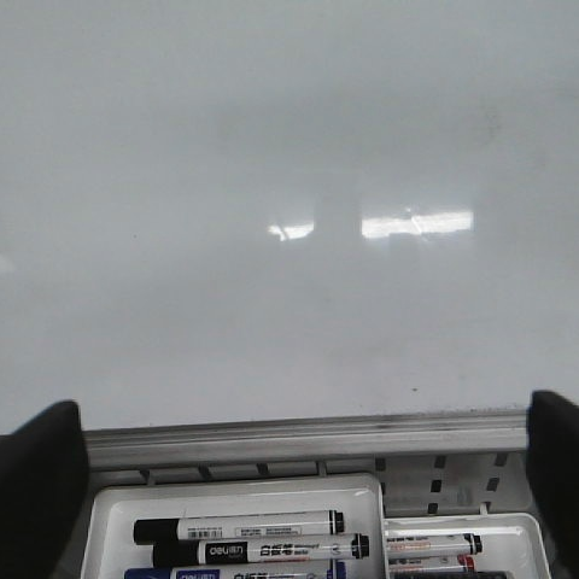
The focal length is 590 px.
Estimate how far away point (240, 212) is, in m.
0.267
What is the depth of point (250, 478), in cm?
41.7
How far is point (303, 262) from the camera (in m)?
0.269
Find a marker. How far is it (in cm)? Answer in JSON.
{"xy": [150, 531], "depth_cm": 41.0}
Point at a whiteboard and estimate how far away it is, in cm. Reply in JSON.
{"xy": [203, 211], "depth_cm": 26.7}
